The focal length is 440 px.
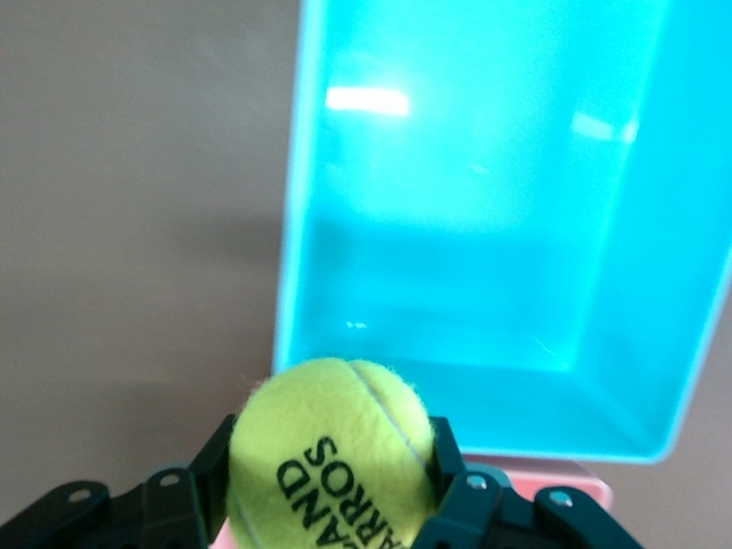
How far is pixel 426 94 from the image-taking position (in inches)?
11.80

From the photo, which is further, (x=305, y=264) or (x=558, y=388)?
(x=558, y=388)

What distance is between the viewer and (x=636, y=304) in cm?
30.1

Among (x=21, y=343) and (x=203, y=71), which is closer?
(x=203, y=71)

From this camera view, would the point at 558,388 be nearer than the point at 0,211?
No

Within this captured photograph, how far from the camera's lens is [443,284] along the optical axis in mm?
335

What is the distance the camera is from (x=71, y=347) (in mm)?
321

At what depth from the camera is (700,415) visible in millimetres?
387

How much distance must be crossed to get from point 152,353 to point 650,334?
349mm

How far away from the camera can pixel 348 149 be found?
0.30m

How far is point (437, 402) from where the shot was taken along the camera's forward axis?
0.30 m

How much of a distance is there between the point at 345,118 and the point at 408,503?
0.25 meters

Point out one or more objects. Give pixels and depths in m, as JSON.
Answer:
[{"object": "blue bin", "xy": [674, 376], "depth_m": 0.266}, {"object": "tennis ball", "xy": [333, 452], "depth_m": 0.114}]

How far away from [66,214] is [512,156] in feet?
1.02

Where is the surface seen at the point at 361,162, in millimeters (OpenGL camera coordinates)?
(-5, 78, -307)

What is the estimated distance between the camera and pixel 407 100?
0.981 feet

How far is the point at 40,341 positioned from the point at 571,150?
409 mm

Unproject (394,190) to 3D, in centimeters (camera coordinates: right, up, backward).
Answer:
(1.8, 6.1, -31.4)
